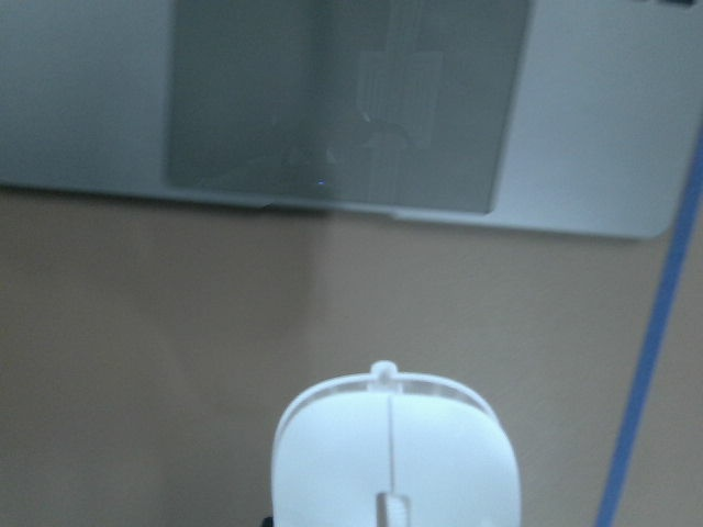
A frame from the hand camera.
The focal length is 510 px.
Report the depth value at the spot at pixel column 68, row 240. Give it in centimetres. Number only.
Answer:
21.3
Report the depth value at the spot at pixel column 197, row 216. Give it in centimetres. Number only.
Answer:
21.4
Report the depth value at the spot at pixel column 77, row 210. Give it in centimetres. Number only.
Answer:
20.9
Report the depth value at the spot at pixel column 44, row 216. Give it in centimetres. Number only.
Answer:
20.9
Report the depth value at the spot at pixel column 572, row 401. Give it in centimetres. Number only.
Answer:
24.9
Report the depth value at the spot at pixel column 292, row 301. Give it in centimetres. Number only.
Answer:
22.8
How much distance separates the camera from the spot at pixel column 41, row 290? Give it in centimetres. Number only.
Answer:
21.8
